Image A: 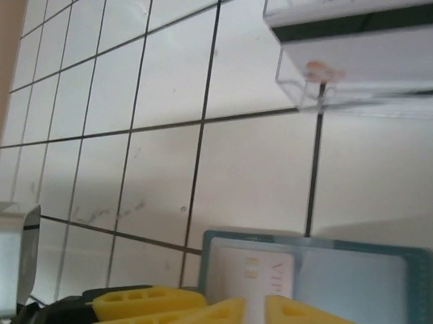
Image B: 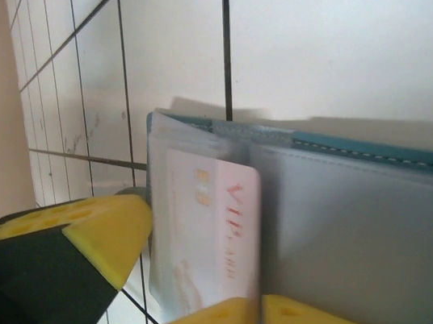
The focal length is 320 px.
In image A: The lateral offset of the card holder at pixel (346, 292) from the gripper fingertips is 4 centimeters right.
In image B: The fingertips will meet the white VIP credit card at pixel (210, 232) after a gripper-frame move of 1 centimeter left, 2 centimeters up and 2 centimeters forward.
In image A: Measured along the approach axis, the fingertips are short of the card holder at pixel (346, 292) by 5 centimeters.
